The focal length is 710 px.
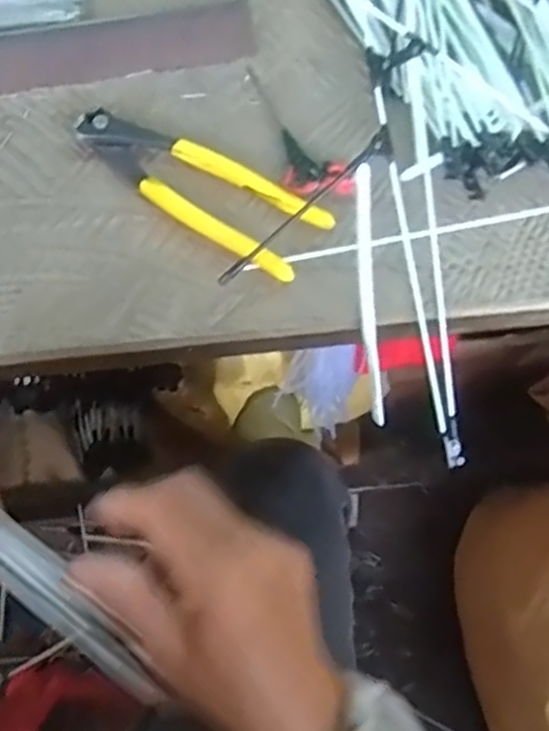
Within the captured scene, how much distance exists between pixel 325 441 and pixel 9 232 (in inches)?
31.77

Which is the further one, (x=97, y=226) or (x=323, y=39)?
(x=323, y=39)

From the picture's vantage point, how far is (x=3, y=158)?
422 millimetres

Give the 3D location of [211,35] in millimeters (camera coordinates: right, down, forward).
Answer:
(-42, -223, 461)

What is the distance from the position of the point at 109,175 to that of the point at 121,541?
0.230 meters

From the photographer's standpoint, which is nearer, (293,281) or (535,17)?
(293,281)

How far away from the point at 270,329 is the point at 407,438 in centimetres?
87.9

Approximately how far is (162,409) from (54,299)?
2.190ft

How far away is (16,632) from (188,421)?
0.406 m

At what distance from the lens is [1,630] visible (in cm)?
104.9

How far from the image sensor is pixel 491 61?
448 millimetres

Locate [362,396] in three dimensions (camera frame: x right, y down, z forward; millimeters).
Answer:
(136, 47, 1149)

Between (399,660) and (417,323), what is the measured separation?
82.0 cm

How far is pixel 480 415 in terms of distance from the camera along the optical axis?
121.2 centimetres

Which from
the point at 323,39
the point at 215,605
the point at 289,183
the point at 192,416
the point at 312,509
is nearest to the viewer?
the point at 215,605

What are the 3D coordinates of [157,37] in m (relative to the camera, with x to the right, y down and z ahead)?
(-0.079, -0.222, 0.461)

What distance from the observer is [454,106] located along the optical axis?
0.425m

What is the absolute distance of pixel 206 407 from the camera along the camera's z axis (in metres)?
1.032

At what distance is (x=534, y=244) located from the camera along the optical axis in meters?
0.429

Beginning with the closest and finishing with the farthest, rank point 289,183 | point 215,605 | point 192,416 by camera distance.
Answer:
1. point 215,605
2. point 289,183
3. point 192,416

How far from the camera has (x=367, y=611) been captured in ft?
3.705

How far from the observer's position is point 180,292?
393 millimetres

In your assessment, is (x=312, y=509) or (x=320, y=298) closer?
(x=320, y=298)
